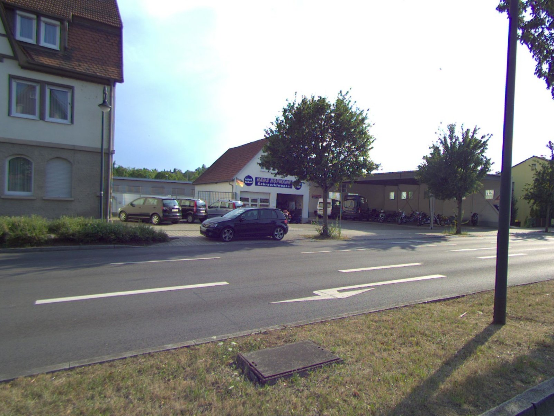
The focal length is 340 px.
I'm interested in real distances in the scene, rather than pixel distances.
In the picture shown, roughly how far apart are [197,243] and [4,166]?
8199mm

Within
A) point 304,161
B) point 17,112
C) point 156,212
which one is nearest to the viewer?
point 17,112

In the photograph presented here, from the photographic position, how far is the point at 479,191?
122ft

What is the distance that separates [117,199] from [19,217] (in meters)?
32.8

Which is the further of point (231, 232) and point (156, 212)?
point (156, 212)

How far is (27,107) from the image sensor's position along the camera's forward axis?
14.4 metres

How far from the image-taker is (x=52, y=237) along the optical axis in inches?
492

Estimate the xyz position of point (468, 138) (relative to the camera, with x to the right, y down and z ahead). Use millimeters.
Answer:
(12793, -4430, 22251)

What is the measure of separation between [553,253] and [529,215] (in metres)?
31.5

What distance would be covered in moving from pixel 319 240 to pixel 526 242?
35.6ft

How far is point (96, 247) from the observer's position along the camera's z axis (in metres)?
11.9

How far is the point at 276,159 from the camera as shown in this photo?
55.1 ft

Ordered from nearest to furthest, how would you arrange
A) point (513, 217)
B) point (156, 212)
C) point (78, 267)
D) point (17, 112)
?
1. point (78, 267)
2. point (17, 112)
3. point (156, 212)
4. point (513, 217)

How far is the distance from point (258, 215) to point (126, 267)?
7.84 metres

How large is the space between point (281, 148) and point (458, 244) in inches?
360

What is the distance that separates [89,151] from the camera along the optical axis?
15.3 m

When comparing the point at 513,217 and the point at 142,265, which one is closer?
the point at 142,265

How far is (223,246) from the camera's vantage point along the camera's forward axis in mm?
13064

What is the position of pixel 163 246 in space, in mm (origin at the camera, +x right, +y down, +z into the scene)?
(-4106, 1340, 12566)

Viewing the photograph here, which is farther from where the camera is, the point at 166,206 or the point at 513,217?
the point at 513,217

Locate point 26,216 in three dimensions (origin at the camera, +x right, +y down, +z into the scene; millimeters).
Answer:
(-8586, 294, 12060)

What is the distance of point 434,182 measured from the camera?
2359 centimetres

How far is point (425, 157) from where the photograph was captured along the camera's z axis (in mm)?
23097
